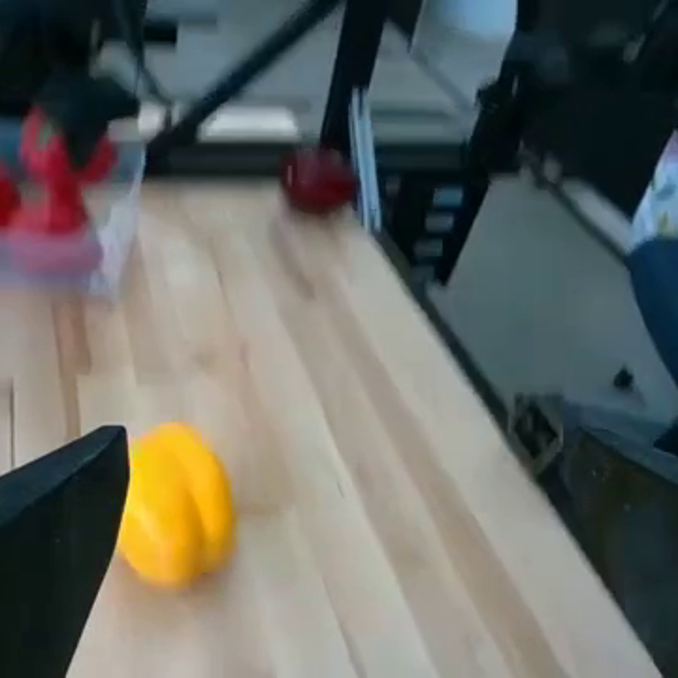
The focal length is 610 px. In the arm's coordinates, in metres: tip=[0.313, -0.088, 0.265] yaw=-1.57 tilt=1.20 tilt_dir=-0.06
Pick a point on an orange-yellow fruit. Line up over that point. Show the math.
Orange-yellow fruit: pixel (176, 526)
Where the gripper would land: below the picture
Gap right in the picture ≈ -0.041 m
Gap up in the picture ≈ 0.110 m
Picture right, in the arm's axes = (cos(yaw), sin(yaw)) = (cos(-1.57), sin(-1.57)) = (0.001, -1.000)
Picture up, in the arm's axes = (-sin(yaw), cos(yaw)) = (1.000, 0.001)
Move = gap right × picture right + gap up × picture up = -0.041 × (0.001, -1.000) + 0.110 × (1.000, 0.001) = (0.110, 0.041) m
New position = tip + move = (0.313, -0.088) + (0.110, 0.041) = (0.423, -0.047) m
Length of the move = √(0.110² + 0.041²) = 0.117 m
Lined up to begin with (within 0.02 m)? 0.117 ≥ 0.02, so no
